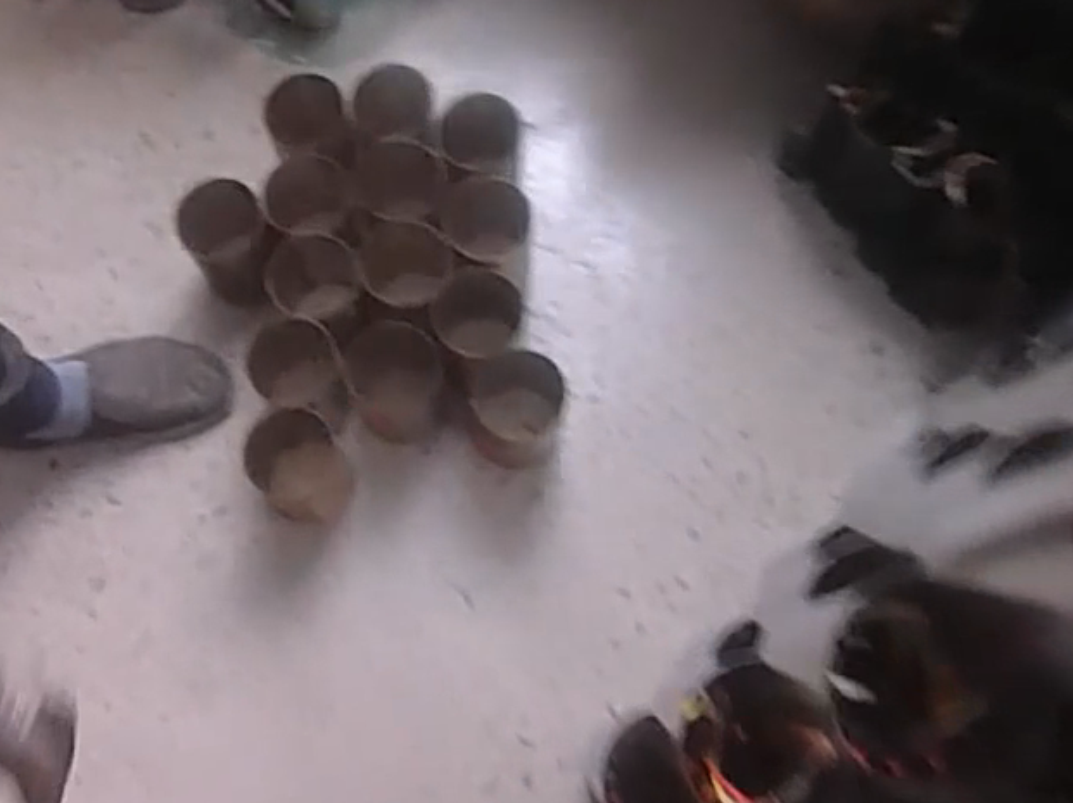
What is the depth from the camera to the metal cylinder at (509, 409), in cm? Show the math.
Edges: (515, 349), (515, 468)
Actual size across the view ≈ 12.2 cm
Size in pixels = 468 − 349 = 119 px
Focal length ≈ 1000 px
Distance from the camera = focal length × actual size / size in pixels = 1000 × 12.2 / 119 = 102.5 cm
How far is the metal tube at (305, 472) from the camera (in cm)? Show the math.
Edges: (298, 407), (298, 521)
Actual size across the view ≈ 11.5 cm
Size in pixels = 521 − 407 = 114 px
Distance from the camera = focal length × actual size / size in pixels = 1000 × 11.5 / 114 = 100.9 cm
